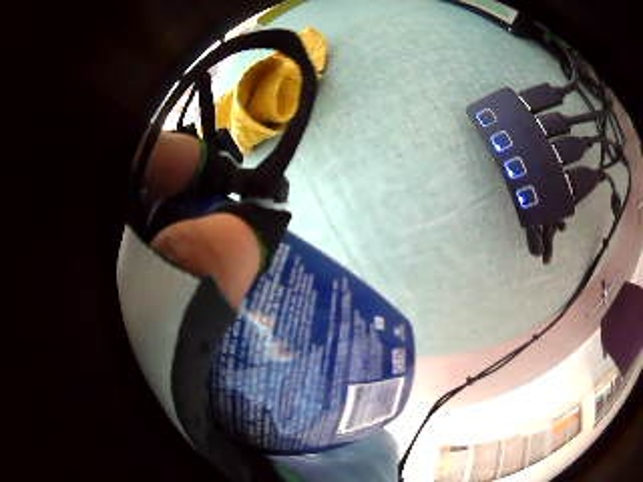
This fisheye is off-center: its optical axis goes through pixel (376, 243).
Is the spot at pixel x=376, y=195 more remote from the camera than the spot at pixel x=501, y=185? Yes
So how much further back is the spot at pixel x=346, y=169 than the spot at pixel x=433, y=131, then in cm? About 4.0 centimeters
What's the camera depth reading for the spot at pixel x=445, y=235 in cm? About 13.4 centimeters
For the log: distance between the spot at pixel x=433, y=131 and the spot at pixel x=346, y=169 in cm? About 8.2 centimeters
Between the spot at pixel x=445, y=235 and the spot at pixel x=378, y=193, what's the distance in cm? About 6.8 centimeters
the depth at the spot at pixel x=489, y=193 in cm? About 10.4 centimeters
how far away is the spot at pixel x=378, y=193 from the camera in this shot
In cm, please. About 13.9 centimeters
